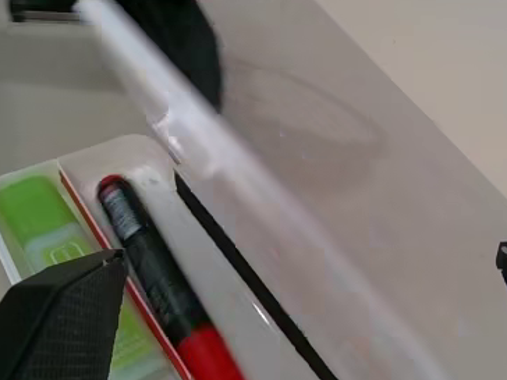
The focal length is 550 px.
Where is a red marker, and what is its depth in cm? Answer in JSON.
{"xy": [185, 322], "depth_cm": 23.2}
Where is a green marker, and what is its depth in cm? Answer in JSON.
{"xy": [34, 212], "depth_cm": 26.3}
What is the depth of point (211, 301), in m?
0.248
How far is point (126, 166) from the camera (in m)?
0.293
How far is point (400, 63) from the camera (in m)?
0.452
